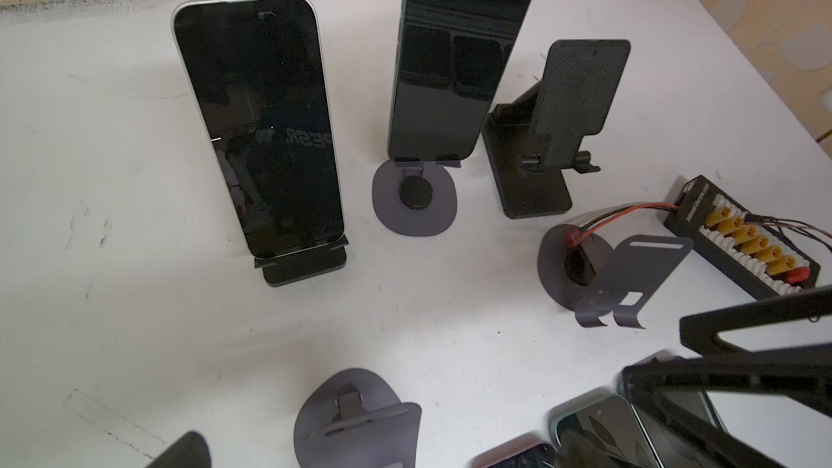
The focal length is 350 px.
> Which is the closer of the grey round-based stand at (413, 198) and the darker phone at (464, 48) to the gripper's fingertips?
darker phone
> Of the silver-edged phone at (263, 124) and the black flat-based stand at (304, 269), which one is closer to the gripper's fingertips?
silver-edged phone
